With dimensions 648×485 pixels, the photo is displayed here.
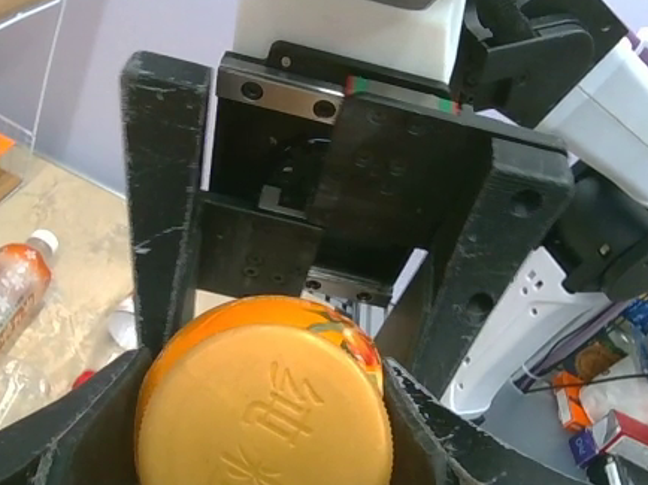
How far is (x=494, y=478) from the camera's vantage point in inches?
2.89

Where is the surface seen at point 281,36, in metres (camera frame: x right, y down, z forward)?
(-0.011, -0.054, 0.156)

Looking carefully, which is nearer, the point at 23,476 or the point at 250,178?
the point at 23,476

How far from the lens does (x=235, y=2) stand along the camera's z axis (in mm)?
691

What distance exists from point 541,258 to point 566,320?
0.062 m

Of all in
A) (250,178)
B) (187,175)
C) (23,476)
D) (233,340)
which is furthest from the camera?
(250,178)

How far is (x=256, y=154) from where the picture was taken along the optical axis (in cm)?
17.4

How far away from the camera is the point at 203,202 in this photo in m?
0.173

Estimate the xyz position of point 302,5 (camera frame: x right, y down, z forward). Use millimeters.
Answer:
(-6, -60, 148)

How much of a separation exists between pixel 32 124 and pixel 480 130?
0.801m

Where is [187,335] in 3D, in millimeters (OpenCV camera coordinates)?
(-29, 19, 119)

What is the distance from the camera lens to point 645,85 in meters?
0.322

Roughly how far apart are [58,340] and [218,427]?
544 millimetres

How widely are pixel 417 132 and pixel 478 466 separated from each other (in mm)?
96

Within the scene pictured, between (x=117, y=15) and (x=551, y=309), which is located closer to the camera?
(x=551, y=309)

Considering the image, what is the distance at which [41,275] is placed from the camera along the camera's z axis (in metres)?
0.559

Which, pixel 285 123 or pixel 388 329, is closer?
pixel 285 123

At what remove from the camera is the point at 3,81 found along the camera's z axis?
767mm

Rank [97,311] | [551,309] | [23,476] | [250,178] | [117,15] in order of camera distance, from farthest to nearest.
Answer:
[117,15] → [97,311] → [551,309] → [250,178] → [23,476]

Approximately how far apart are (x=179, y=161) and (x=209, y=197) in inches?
1.11

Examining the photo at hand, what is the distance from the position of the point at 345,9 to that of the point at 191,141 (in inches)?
1.98

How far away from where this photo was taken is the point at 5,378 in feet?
1.698

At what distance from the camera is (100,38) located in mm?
726
